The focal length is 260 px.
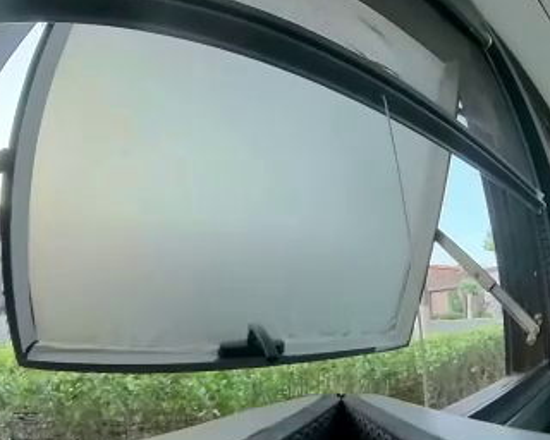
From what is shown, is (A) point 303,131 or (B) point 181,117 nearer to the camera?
(B) point 181,117

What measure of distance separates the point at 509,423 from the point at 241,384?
100.7 centimetres

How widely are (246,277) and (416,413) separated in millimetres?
393

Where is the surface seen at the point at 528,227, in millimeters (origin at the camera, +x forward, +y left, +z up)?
(336, -455, 6)

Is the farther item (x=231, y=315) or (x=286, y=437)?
(x=231, y=315)

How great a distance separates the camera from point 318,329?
1.592ft

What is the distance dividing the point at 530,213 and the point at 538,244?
6.3cm

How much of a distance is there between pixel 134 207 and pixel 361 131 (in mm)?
433

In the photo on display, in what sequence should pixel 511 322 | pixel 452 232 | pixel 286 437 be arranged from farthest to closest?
1. pixel 452 232
2. pixel 511 322
3. pixel 286 437

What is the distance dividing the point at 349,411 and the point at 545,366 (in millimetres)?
420

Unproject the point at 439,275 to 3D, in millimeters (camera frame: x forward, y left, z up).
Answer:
(518, -382, -123)

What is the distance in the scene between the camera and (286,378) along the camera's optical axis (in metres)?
1.028

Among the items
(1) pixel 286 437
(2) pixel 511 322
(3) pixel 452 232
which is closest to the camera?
(1) pixel 286 437

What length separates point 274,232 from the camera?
0.463 metres

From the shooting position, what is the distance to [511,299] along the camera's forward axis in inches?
13.24

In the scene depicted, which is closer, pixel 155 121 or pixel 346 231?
pixel 155 121

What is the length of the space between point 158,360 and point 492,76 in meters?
0.889

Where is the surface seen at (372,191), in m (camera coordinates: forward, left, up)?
(0.524, -0.201, 0.064)

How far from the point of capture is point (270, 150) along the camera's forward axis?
45.7 cm

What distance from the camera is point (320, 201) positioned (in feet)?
1.607

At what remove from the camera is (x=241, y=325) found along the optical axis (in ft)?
1.440

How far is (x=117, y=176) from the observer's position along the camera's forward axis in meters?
0.383

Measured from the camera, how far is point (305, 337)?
47.4cm
